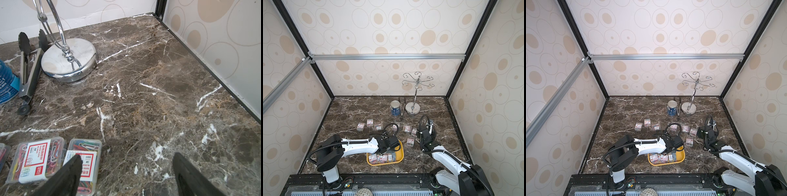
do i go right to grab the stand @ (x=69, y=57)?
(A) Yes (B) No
B
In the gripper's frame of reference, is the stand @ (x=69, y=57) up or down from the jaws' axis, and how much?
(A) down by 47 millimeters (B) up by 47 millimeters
B
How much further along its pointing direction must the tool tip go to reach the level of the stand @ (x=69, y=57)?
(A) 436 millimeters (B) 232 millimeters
B
